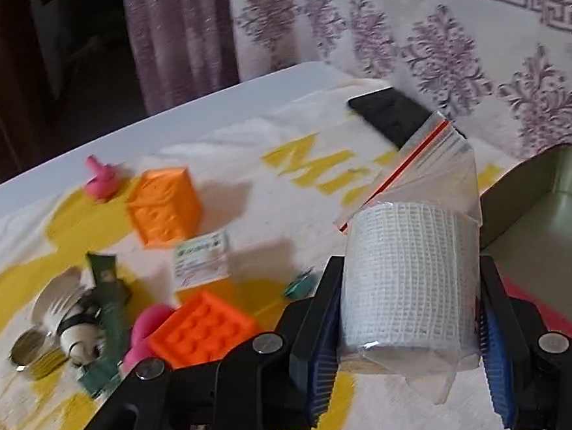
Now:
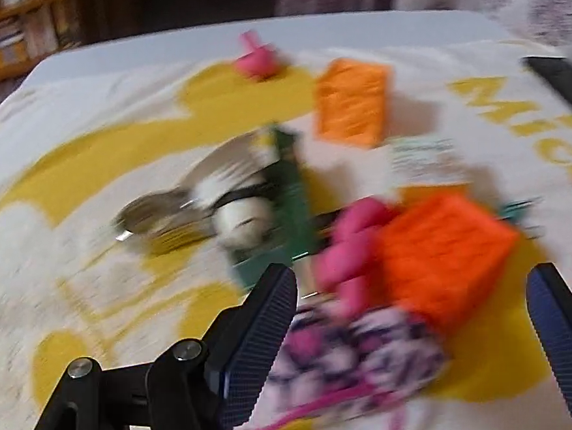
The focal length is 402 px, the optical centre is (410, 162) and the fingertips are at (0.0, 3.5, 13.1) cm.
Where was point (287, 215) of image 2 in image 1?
[109, 331]
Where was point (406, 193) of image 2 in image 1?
[180, 296]
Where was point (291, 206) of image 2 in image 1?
[110, 322]
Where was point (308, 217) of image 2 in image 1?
[120, 331]
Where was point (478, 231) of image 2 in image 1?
[225, 323]
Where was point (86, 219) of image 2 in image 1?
out of view
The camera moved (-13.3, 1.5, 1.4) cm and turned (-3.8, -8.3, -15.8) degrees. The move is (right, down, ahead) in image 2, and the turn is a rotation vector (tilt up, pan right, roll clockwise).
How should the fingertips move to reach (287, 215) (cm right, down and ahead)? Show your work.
Same point in image 1: (109, 331)
Lens distortion: too large to triangulate
Depth by eye ≈ 22.8 cm
Right of the camera ≈ -7.3 cm
Down from the camera ≈ 3.1 cm
Offset = (right, down, depth) - fingertips = (-7.3, 3.1, 22.8) - (0.0, 3.5, 13.1) = (-7.3, -0.4, 9.7) cm
Is that point where the fingertips would close? no
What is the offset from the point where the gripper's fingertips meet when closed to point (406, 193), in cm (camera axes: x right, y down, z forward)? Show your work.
Same point in image 1: (180, 296)
Lens distortion: too large to triangulate
Depth by eye ≈ 23.9 cm
Right of the camera = (x - centre x) · depth / focal length = (406 - 410) · 23.9 / 402 = -0.2 cm
Down from the camera = (y - centre y) · depth / focal length = (193 - 162) · 23.9 / 402 = 1.8 cm
Offset = (right, down, depth) - fingertips = (-0.2, 1.8, 23.9) - (0.0, 3.5, 13.1) = (-0.2, -1.7, 10.8) cm
Is that point where the fingertips would close? no
